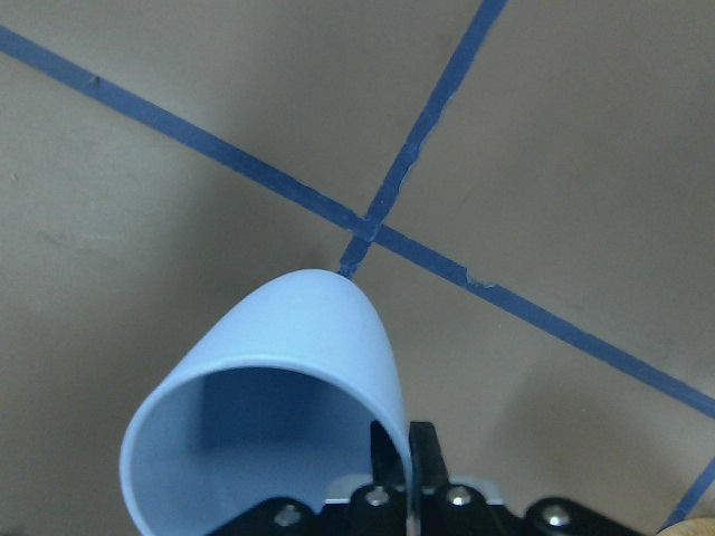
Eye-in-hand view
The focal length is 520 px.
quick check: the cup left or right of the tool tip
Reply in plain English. I'd say left.
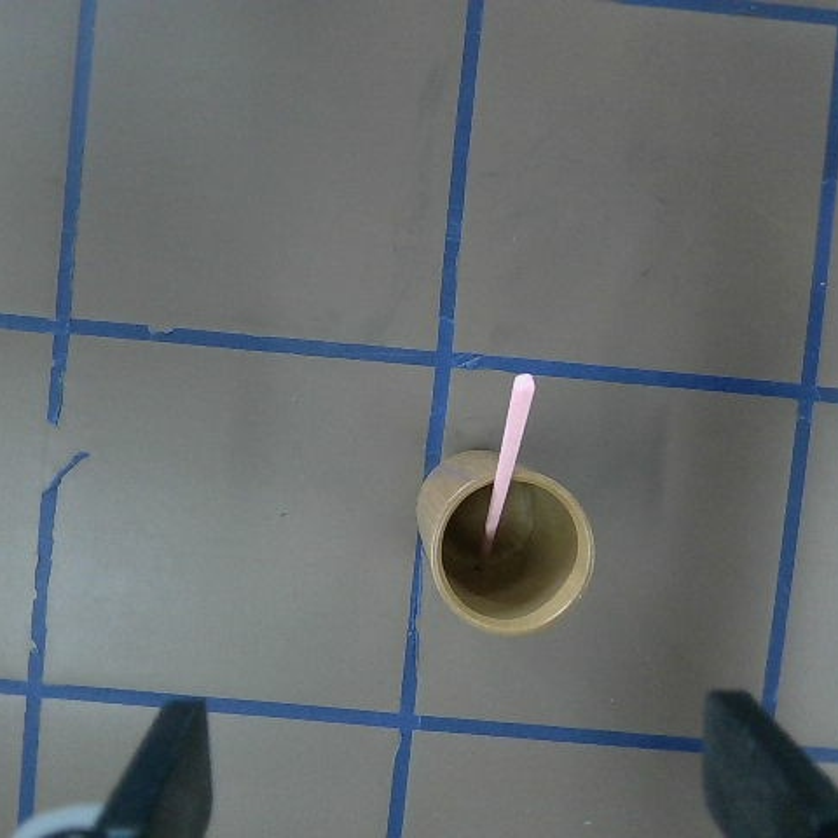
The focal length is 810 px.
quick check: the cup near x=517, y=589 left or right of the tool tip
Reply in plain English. I'd say right.
